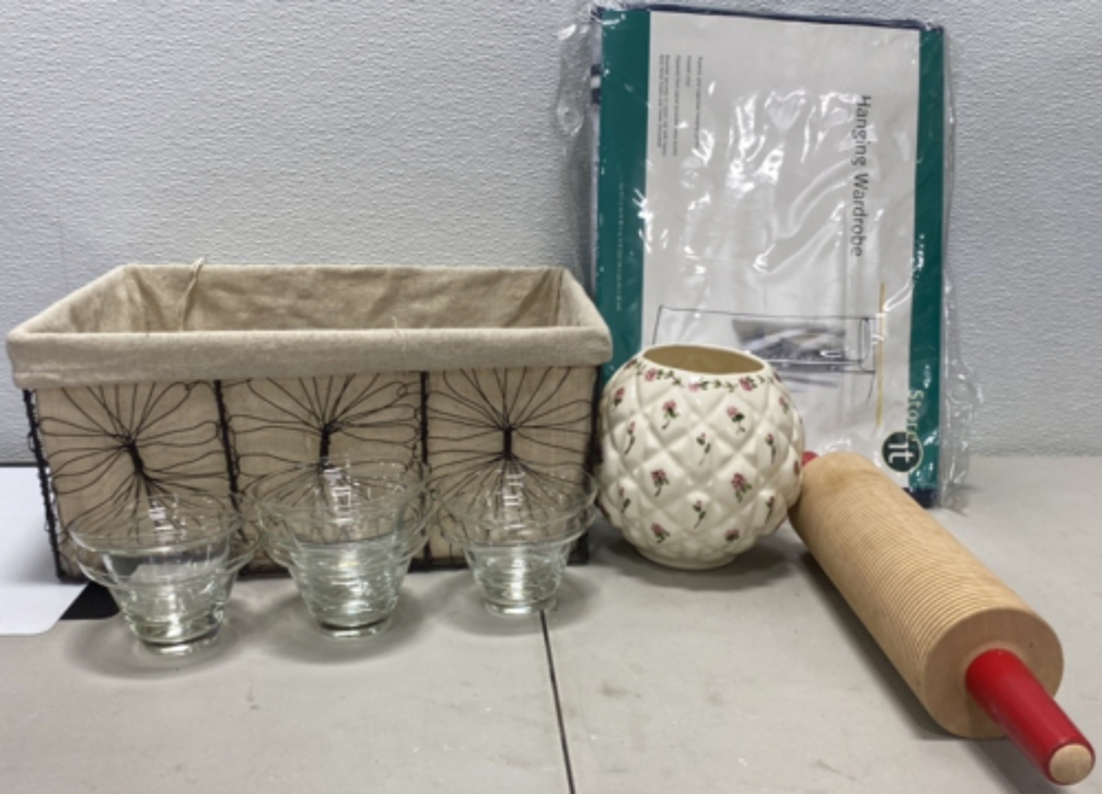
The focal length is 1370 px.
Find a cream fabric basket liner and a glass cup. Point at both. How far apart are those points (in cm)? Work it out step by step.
Cream fabric basket liner: at (305, 376), depth ~ 79.5 cm
Glass cup: at (166, 565), depth ~ 78.4 cm
Difference in the image plane ~ 13.4 cm
Depth difference = 79.5 - 78.4 = 1.1 cm
Distance = sqrt(difference in the image plane**2 + depth difference**2) = sqrt(13.4**2 + 1.1**2) = 13.4 cm
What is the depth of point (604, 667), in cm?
75.4
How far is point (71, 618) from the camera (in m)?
0.794
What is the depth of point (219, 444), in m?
0.803
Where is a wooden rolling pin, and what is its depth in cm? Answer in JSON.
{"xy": [937, 616], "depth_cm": 70.4}
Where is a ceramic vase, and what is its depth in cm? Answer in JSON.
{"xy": [697, 453], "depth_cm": 80.6}
